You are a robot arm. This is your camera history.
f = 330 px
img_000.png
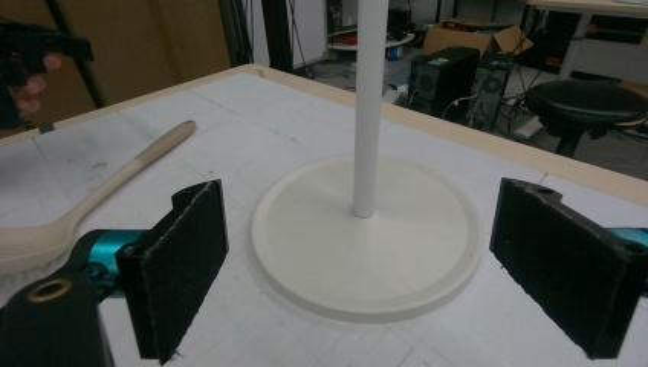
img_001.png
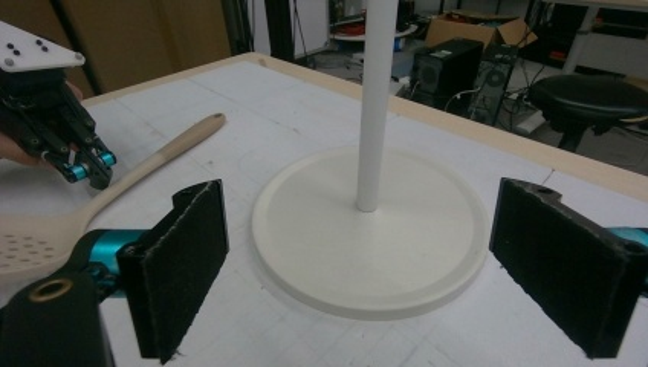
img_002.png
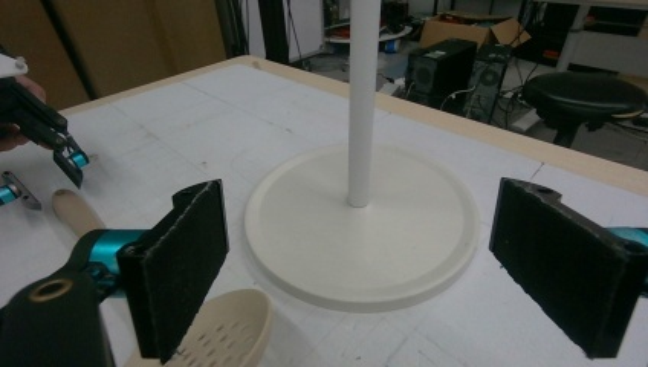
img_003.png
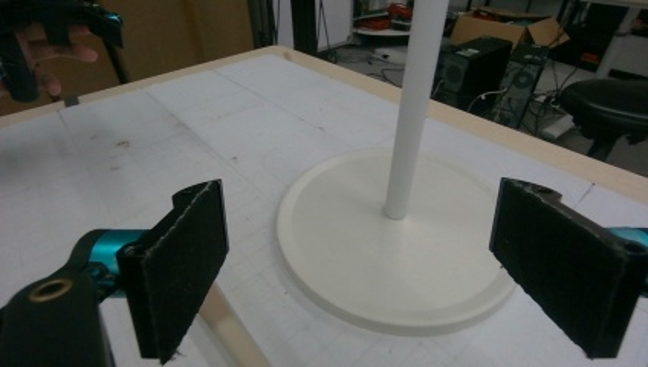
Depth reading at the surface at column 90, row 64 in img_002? Around 1.67 m
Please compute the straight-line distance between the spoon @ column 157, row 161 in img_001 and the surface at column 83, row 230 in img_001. Around 0.11 m
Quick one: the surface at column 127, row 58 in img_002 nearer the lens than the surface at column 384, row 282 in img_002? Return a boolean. False
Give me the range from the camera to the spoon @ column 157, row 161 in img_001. Around 0.38 m
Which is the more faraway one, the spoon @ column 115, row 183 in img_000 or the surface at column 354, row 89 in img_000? The surface at column 354, row 89 in img_000
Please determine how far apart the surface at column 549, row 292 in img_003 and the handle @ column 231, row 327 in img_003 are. Around 0.20 m
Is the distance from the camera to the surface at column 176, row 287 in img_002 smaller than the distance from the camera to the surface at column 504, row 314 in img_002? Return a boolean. True
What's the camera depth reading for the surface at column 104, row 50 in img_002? Around 1.68 m
